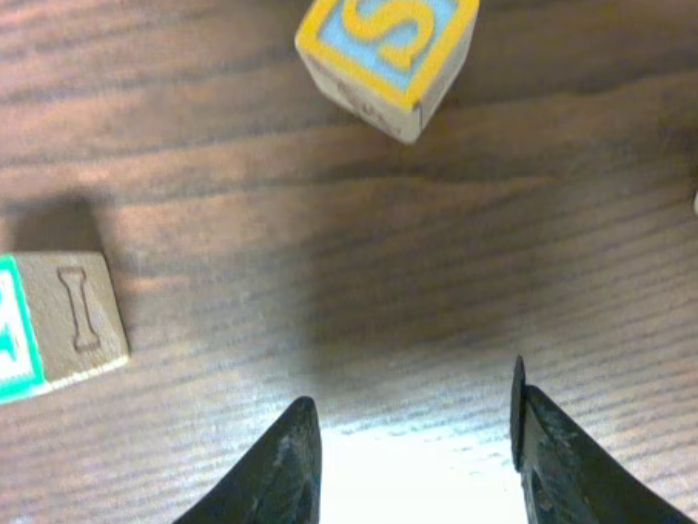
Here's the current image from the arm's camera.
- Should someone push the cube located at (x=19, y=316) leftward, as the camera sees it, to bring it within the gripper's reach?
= no
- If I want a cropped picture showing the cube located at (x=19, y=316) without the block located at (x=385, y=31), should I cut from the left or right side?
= right
